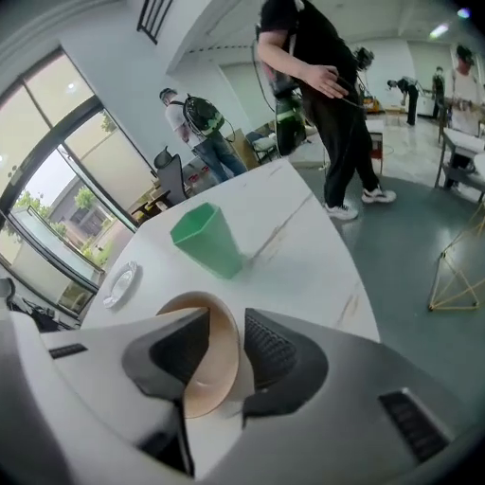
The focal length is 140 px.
How wide is the cup from the gripper's point of view (millimeters)? 54 mm
Estimate the camera's range to the cup. In millimeters, please. 146 mm
Guess how far the plate is from the lens. In millimeters, please. 355 mm
Okay, and how long is the cup (millimeters)? 107 mm
